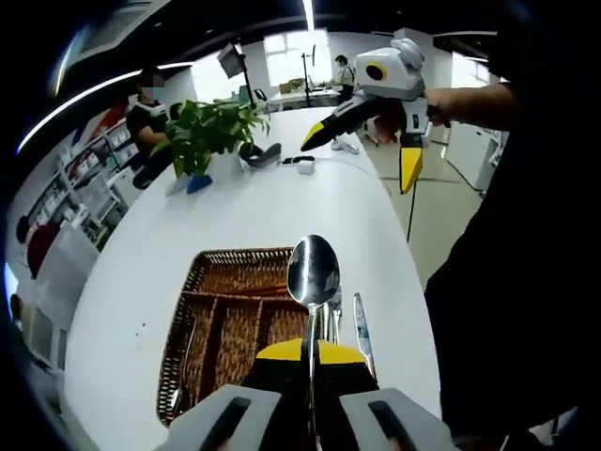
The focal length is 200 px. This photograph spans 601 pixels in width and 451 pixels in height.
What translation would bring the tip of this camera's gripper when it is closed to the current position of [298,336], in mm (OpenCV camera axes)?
(-19, 94, 162)

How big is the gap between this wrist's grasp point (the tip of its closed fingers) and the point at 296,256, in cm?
5.2

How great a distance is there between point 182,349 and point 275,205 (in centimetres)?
41.3

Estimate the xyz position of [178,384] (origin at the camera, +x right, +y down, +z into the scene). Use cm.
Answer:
(-23.0, 24.3, 21.9)

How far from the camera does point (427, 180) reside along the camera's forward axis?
184.5cm

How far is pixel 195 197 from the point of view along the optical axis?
619 mm

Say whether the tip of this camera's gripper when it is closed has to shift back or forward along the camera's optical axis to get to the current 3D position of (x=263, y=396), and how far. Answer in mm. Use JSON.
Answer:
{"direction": "back", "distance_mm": 72}

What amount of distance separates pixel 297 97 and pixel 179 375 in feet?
10.991

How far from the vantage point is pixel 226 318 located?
0.310m

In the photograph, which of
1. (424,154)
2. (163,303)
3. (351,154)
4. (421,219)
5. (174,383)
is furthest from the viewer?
(424,154)

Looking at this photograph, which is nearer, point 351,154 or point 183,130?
point 183,130

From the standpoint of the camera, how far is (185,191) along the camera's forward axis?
2.203 ft

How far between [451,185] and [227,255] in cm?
234.3

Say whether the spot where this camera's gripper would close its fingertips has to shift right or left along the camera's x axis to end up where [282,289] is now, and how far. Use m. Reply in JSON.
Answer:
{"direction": "left", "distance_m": 0.050}

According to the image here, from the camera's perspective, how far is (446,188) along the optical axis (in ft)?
5.714

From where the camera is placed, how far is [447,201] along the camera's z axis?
63.17 inches

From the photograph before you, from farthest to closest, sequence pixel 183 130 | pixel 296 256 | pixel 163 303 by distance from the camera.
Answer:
1. pixel 183 130
2. pixel 163 303
3. pixel 296 256

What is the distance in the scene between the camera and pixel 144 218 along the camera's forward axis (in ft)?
1.976

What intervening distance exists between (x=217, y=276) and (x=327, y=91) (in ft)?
10.754

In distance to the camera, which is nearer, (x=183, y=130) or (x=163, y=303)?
(x=163, y=303)

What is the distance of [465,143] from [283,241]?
2565mm

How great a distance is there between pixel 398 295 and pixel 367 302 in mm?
59

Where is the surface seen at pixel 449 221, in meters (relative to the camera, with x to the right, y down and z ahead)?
(1.211, -0.203, 1.440)

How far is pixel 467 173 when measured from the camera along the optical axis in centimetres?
176.3

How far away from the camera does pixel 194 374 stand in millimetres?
240

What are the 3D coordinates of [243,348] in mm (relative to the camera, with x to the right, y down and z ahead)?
(-111, 168, 277)
